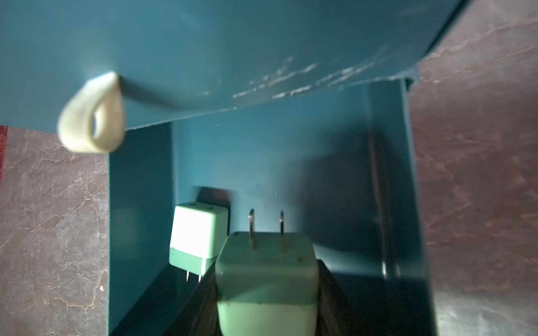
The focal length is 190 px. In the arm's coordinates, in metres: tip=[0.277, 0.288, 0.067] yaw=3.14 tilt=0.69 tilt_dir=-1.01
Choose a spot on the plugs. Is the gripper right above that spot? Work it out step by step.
Plugs: at (266, 276)
Spot straight below the gripper: (266, 272)
Gap right in the picture ≈ 0.010 m
Gap up in the picture ≈ 0.009 m, ignoring height (the point only appears below the landing spot because of the viewpoint)
Picture right, in the arm's axes = (cos(yaw), sin(yaw)) = (cos(3.14), sin(3.14)) = (-1.000, 0.002)
Picture up, in the arm's axes = (-sin(yaw), cos(yaw)) = (-0.002, -1.000)
Move = gap right × picture right + gap up × picture up = 0.010 × (-1.000, 0.002) + 0.009 × (-0.002, -1.000) = (-0.010, -0.009) m
Target = tip + move = (0.277, 0.288) + (-0.010, -0.009) = (0.267, 0.279) m
Distance to move = √((-0.010)² + (-0.009)²) = 0.013 m
Lined up (within 0.02 m)? 0.013 < 0.02, so yes
